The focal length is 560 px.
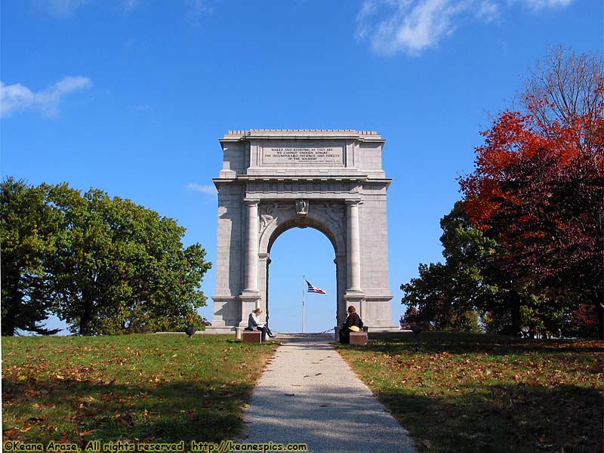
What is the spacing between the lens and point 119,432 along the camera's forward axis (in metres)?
7.62

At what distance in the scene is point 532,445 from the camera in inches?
293

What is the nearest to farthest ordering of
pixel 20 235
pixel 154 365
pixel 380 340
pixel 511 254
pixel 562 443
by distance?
pixel 562 443
pixel 154 365
pixel 511 254
pixel 380 340
pixel 20 235

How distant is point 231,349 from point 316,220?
19250mm

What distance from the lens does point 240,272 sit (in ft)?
121

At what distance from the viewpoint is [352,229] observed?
36.8 metres

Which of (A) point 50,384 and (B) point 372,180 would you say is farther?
(B) point 372,180

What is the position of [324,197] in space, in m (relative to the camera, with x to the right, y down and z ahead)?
(1.46, -1.91, 37.03)

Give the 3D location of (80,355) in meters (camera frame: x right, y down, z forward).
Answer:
(-6.33, 3.70, 16.12)

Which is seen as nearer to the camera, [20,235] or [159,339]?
[159,339]

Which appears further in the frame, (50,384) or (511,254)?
(511,254)

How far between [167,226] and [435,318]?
2051 cm

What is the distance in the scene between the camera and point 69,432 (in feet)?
24.8

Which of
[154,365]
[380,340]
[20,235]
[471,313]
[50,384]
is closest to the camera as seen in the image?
[50,384]

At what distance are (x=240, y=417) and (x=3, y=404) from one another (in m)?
3.81

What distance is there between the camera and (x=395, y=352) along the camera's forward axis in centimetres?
1914

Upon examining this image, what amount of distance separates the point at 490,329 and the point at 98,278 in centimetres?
3219

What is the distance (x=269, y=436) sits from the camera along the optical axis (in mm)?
7809

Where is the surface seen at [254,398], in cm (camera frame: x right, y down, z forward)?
(-88, 319, 1048)

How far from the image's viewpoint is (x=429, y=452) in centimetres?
715

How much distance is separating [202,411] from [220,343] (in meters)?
13.6

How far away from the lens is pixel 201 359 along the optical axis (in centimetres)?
1588

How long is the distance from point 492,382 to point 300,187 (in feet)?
85.6
